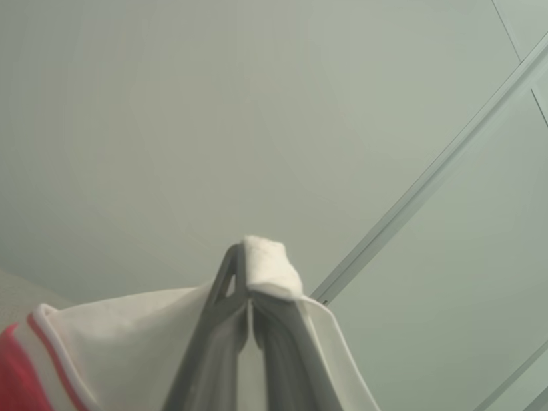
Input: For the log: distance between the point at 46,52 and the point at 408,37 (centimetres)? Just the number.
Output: 64.9
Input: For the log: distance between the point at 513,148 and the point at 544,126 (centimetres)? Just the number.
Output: 8.8
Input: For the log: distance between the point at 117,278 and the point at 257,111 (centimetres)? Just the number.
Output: 43.7
